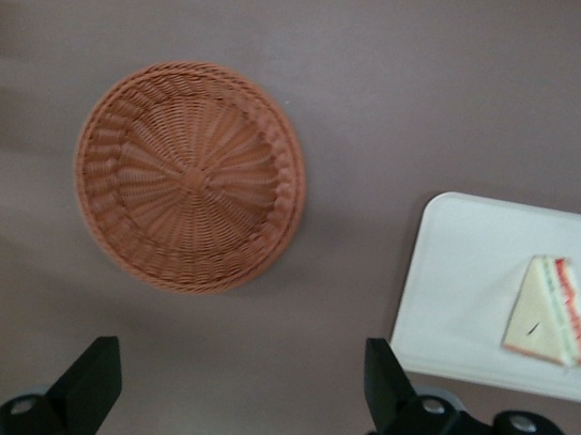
| pixel of the empty basket | column 192, row 177 |
| distance camera to the spot at column 177, row 268 | 56.2 centimeters |
| tray (x, y) | column 465, row 290 |
| sandwich pixel | column 549, row 312 |
